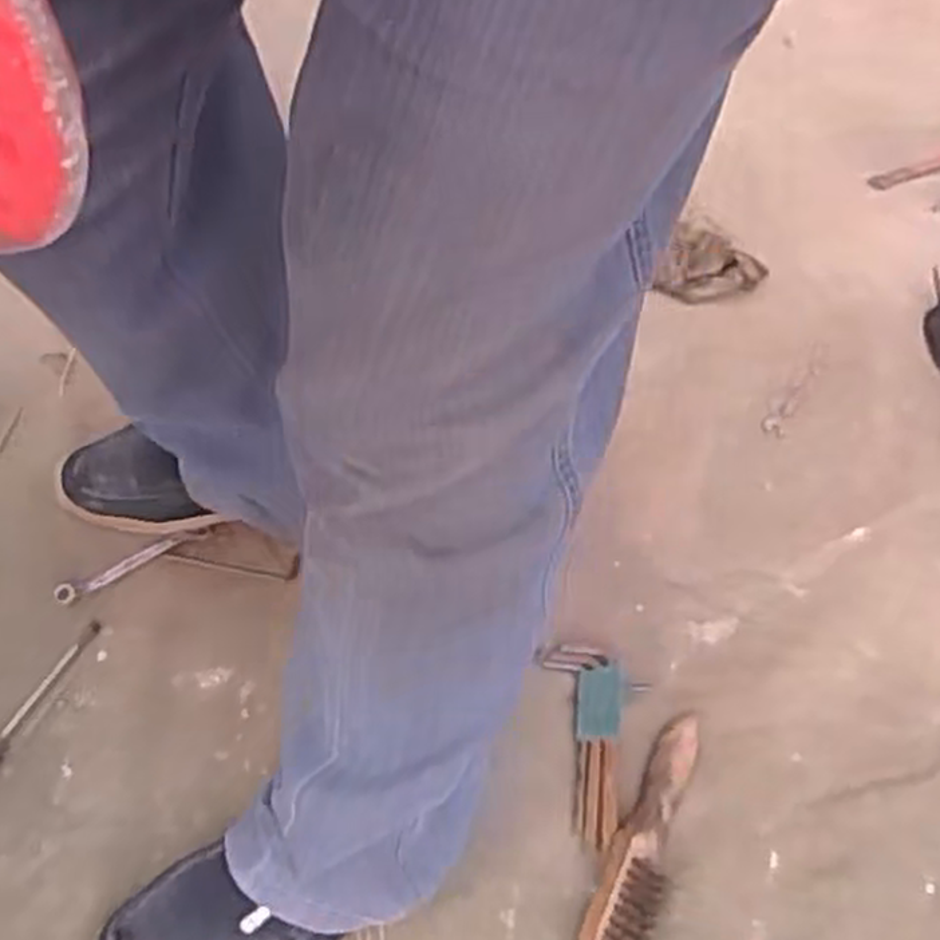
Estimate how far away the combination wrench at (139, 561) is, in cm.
89.0
